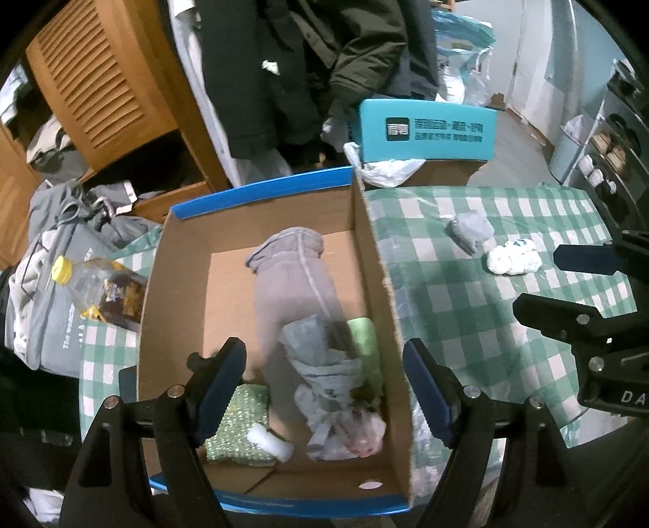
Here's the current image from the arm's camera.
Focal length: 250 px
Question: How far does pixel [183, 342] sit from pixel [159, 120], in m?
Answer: Approximately 0.574 m

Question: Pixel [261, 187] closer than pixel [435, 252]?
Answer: Yes

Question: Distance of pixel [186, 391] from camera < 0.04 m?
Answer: No

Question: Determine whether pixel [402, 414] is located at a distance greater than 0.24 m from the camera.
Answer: No

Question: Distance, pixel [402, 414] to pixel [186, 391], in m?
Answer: Approximately 0.144 m

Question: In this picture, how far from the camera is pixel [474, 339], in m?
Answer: Approximately 0.253 m

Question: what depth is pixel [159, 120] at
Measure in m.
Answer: Approximately 0.444 m

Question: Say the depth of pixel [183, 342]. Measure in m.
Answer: Approximately 0.251 m

